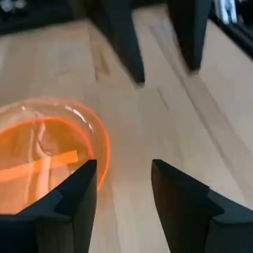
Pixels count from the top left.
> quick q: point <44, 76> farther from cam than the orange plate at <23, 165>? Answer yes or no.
Yes.
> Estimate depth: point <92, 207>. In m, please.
About 0.085 m.
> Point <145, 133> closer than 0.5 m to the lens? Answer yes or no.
Yes.
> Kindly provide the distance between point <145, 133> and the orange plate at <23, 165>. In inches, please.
About 4.6 in.
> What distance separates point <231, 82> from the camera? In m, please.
About 0.257 m.
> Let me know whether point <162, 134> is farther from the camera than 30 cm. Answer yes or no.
No.
